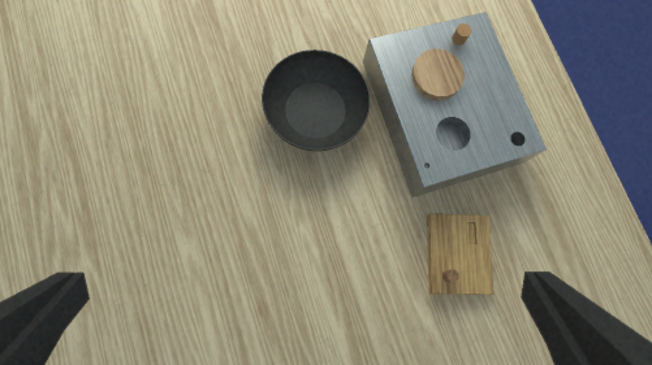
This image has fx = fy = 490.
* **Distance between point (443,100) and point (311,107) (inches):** 4.2
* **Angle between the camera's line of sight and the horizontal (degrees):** 76
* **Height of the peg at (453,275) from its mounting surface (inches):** 0.5
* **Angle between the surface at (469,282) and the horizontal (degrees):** 0
